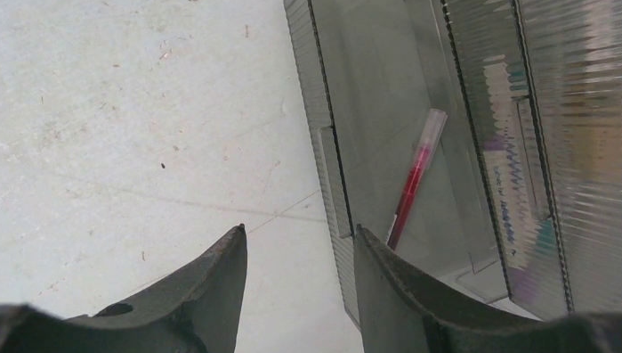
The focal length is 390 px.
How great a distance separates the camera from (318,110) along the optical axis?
24.2 cm

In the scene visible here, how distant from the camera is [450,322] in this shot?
0.063 meters

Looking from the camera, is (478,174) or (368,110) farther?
(478,174)

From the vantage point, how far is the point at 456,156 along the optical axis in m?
0.309

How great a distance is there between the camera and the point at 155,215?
0.253m

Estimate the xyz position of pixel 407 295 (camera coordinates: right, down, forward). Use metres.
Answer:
(0.021, 0.025, 0.081)

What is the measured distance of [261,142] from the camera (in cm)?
26.7

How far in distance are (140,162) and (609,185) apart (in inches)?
10.00

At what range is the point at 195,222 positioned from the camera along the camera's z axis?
0.857 ft

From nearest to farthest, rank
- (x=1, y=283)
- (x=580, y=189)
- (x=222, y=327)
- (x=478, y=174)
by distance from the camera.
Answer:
(x=222, y=327) < (x=580, y=189) < (x=1, y=283) < (x=478, y=174)

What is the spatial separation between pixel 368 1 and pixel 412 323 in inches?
9.99

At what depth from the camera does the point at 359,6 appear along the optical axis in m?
0.272

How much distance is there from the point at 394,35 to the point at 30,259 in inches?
11.30

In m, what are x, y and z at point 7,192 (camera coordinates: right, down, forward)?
(-0.184, 0.010, 0.227)

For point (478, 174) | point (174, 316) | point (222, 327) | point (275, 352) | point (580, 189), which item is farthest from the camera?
point (478, 174)

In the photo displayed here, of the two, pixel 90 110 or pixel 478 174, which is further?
pixel 478 174

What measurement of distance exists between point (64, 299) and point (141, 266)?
5.2 cm

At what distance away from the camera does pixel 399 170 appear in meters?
0.299

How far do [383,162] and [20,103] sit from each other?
0.240 metres

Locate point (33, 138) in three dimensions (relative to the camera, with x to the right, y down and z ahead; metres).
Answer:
(-0.167, -0.023, 0.227)

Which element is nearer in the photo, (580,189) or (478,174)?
(580,189)

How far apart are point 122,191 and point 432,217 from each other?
232 mm

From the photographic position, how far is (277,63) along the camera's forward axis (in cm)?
26.3
